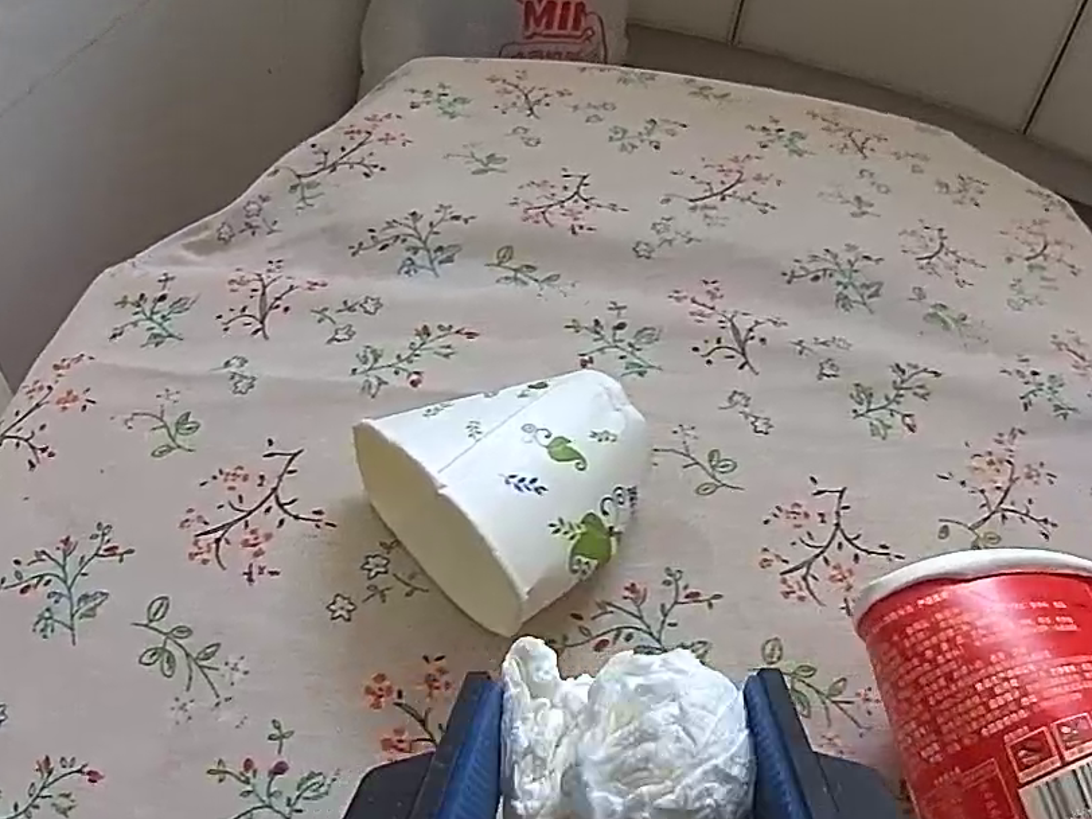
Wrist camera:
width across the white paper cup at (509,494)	8.1 cm
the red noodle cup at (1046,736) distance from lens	17.3 cm
